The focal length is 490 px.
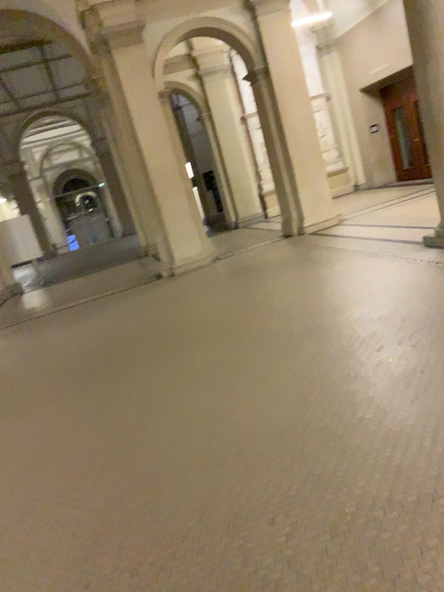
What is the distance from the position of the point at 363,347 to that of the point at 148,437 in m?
1.66

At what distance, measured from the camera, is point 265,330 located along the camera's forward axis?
453cm

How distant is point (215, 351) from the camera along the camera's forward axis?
435cm

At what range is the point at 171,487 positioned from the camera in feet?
8.26

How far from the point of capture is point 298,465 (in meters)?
2.41

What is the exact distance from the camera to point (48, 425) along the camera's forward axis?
379cm

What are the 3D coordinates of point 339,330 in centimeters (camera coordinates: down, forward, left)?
(34, 405, -98)

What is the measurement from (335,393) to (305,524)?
3.71 ft

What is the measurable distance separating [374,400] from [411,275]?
243cm

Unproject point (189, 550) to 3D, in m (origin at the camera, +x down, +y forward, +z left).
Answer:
(1.08, 2.04, 0.13)

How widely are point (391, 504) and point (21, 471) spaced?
7.62ft

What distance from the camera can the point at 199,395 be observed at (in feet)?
11.6

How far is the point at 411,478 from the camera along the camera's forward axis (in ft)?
6.89

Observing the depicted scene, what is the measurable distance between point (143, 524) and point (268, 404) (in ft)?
3.66

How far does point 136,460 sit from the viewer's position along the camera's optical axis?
2896 mm

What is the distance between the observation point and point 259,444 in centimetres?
269

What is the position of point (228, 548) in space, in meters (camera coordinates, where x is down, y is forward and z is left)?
(1.05, 1.99, -0.03)
